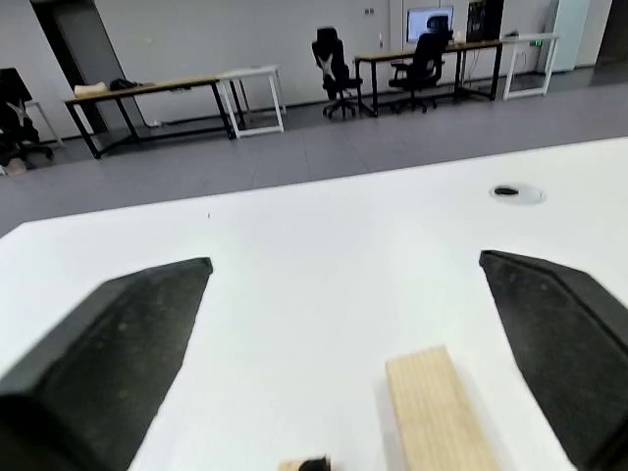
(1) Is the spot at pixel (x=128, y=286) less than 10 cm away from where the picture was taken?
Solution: yes
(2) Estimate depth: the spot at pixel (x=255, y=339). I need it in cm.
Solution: Maybe 23.5 cm.
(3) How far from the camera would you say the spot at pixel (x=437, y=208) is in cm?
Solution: 37.1 cm.
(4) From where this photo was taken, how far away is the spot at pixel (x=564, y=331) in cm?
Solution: The camera is 6.3 cm from the spot at pixel (x=564, y=331).
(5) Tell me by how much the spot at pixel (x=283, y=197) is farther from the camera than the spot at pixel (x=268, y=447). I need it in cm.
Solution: 27.7 cm behind.
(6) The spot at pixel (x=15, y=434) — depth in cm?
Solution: Around 4.0 cm.
